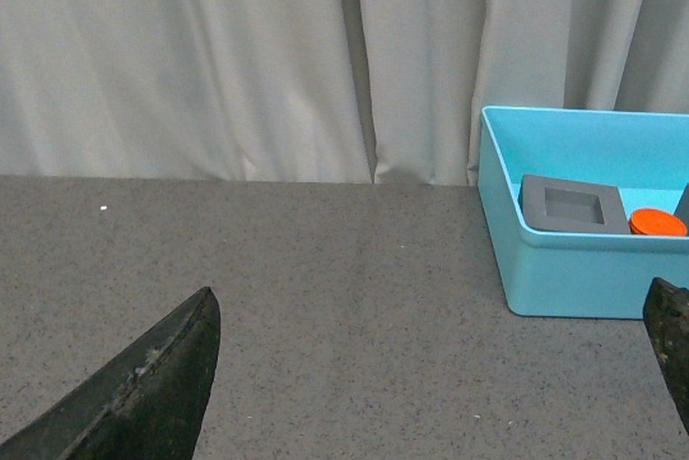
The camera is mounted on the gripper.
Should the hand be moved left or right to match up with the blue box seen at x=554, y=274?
right
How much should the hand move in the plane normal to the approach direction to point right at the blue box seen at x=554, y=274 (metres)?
right by 0.14 m, then down by 0.19 m
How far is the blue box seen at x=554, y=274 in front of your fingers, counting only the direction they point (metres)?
0.26 m
